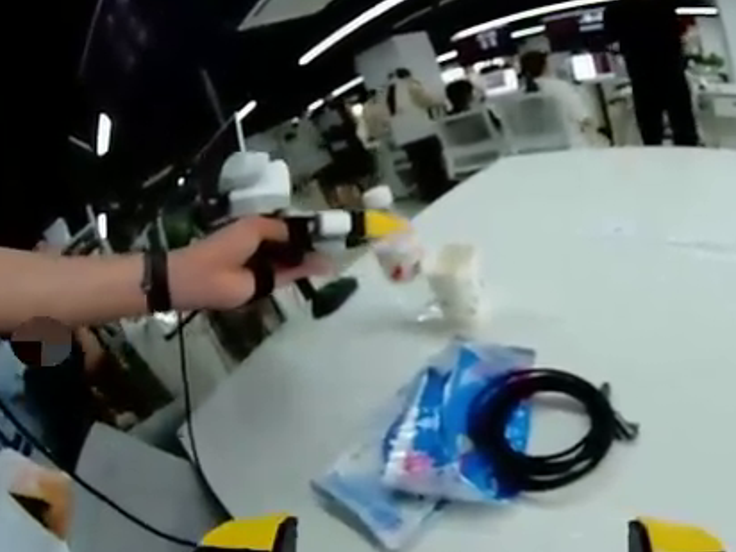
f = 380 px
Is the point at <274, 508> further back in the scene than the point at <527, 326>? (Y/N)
N
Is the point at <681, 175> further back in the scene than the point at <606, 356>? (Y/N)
Y
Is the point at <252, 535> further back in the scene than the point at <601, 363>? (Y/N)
N
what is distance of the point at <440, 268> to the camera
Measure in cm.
42.6
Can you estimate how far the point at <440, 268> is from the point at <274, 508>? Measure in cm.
31.4
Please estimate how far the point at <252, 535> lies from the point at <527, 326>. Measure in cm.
36.8
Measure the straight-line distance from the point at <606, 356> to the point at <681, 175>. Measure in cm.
57.6
